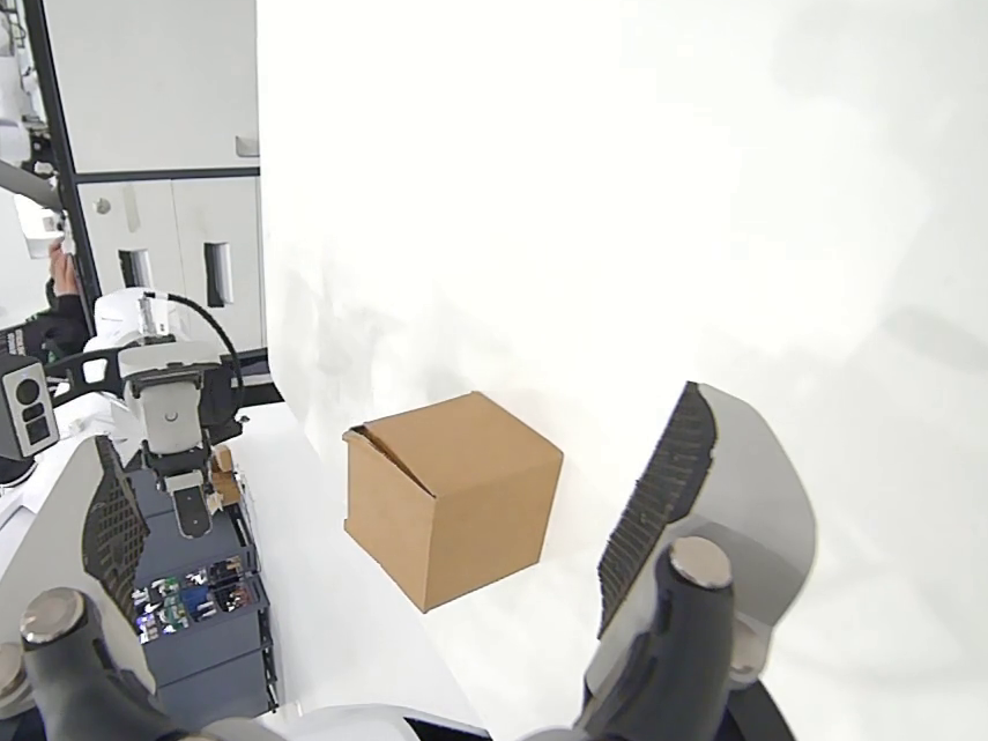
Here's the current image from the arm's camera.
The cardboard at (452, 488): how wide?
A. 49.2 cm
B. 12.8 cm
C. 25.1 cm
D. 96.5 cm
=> B
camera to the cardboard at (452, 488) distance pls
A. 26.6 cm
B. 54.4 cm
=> A
